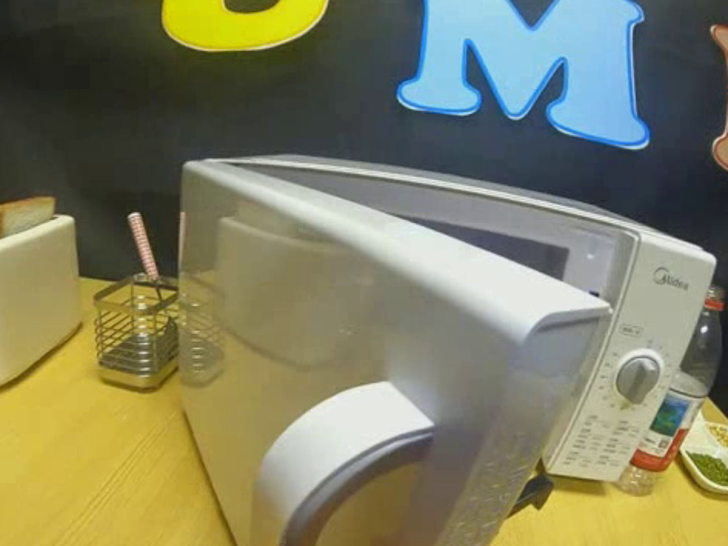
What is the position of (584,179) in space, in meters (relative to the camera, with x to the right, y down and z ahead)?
(0.306, -0.160, 0.647)

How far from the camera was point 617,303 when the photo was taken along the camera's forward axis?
13.03 inches

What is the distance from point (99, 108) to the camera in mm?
719

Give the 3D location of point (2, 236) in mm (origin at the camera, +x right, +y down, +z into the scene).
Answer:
(-363, -63, 423)

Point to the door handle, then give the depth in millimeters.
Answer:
(323, 486), 101 millimeters

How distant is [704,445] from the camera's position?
45.1 centimetres

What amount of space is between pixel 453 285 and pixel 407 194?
9.80 inches

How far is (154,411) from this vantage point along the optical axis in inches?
16.10

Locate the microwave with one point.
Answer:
[585, 302]

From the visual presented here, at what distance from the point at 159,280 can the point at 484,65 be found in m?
0.538

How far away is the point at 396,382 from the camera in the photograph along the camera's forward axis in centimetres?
12.4

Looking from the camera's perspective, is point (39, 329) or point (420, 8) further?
point (420, 8)

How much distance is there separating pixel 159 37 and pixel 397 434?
2.700ft

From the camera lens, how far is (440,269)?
0.117 metres

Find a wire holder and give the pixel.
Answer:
[136, 332]

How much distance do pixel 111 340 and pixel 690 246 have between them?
0.530 metres

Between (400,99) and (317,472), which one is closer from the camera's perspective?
(317,472)

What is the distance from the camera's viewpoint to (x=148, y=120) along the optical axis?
2.362ft

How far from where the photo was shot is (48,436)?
0.347 m

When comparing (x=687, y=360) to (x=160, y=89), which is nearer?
(x=687, y=360)
